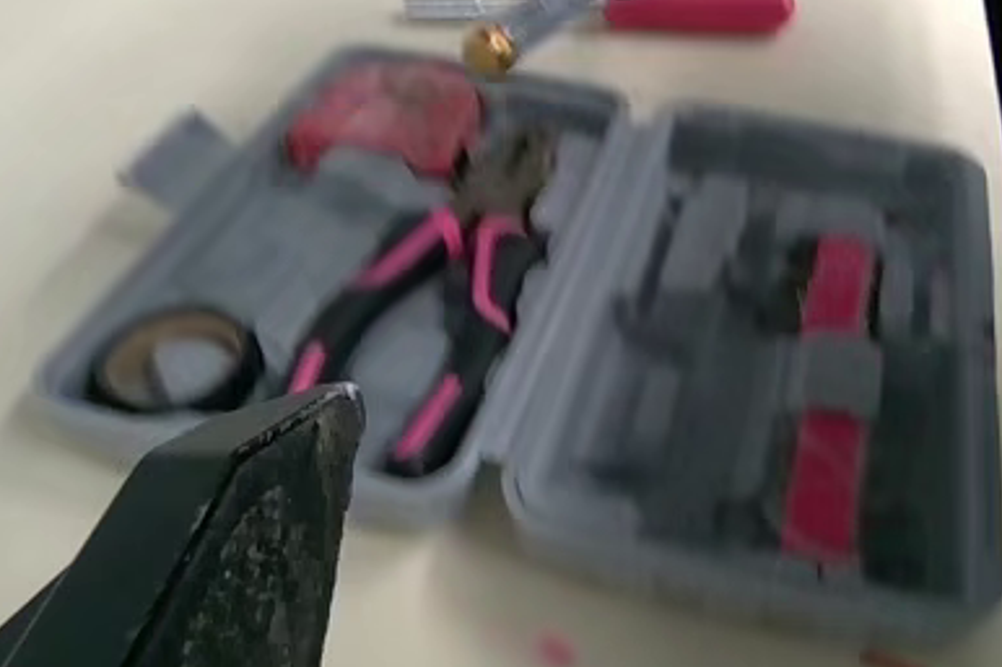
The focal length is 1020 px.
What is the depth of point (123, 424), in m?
0.26
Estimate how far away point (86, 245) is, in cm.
32.9
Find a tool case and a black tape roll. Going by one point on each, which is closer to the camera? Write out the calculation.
Tool case: at (751, 351), depth ≈ 29.7 cm
Black tape roll: at (123, 382), depth ≈ 26.7 cm
Comparison: 26.7 < 29.7
Closer: black tape roll
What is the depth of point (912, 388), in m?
0.29
